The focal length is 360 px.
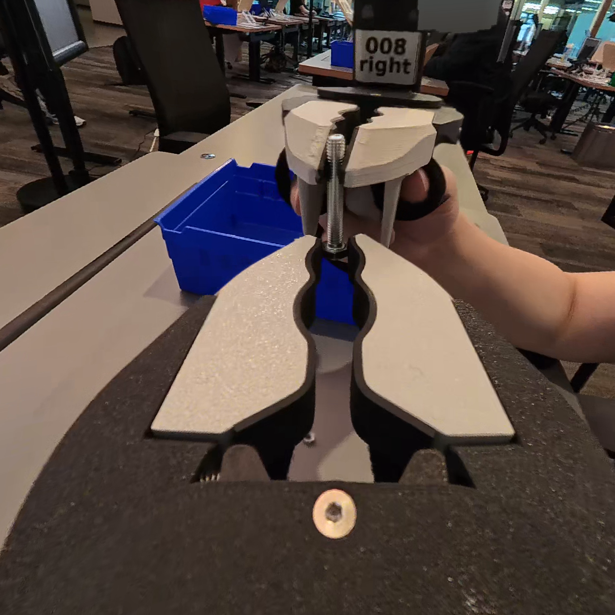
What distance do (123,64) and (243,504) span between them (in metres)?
4.895

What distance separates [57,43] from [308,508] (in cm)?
100.6

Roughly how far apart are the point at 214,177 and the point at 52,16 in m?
0.599

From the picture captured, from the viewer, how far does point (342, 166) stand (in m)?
0.109

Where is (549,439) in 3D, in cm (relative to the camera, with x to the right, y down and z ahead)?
(4.3, 2.3, 6.3)

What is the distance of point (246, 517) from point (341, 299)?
357 mm

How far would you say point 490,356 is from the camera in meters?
0.078

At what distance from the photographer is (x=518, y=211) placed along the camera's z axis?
2387 mm

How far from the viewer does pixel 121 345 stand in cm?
39.4

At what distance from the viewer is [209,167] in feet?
2.473

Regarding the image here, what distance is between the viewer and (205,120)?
137.9 cm

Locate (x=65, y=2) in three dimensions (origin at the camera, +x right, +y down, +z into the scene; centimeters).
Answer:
(-53.0, -67.5, 75.9)

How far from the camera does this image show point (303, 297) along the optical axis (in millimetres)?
97

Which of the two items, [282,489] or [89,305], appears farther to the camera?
[89,305]

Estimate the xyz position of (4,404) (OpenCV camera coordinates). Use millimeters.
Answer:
(-251, 76, 341)

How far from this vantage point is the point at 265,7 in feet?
14.731

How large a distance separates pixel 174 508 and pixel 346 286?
34.2 centimetres

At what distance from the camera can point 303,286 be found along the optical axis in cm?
10.0

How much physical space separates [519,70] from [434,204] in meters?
2.336
